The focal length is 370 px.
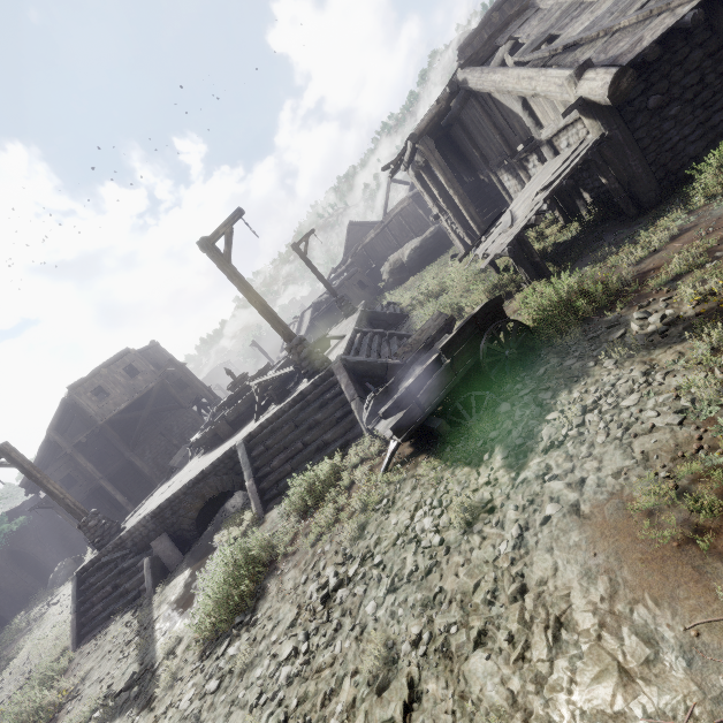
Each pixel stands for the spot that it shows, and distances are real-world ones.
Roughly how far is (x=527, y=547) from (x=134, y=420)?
30.2 m

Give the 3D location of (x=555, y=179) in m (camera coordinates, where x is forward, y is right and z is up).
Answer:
(8.24, 4.36, 4.10)

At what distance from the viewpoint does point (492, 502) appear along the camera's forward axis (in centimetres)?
428

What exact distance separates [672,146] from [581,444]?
7.71m

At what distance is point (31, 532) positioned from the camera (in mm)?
29872

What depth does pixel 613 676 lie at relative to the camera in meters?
2.36

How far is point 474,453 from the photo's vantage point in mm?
5259

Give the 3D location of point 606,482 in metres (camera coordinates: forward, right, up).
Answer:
(3.47, 2.32, -1.15)

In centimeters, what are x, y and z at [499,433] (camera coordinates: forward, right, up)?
(523, 196, -102)

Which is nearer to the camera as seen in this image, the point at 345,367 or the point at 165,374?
the point at 345,367

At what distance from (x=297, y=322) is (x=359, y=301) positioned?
249 inches

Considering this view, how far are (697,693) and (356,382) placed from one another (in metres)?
7.77

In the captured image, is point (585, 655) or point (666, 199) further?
point (666, 199)

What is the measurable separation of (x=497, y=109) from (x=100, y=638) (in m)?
19.2

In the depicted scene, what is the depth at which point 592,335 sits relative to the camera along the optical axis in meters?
5.48

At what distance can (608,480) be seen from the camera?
347 centimetres

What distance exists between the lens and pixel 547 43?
11209mm

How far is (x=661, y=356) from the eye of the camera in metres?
4.26

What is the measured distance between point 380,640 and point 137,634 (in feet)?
26.4

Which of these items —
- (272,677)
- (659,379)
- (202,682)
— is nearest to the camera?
(659,379)

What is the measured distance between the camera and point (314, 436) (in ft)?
30.8

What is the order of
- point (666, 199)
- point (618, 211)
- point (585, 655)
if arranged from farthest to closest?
point (618, 211) → point (666, 199) → point (585, 655)

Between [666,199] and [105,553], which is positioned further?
[105,553]
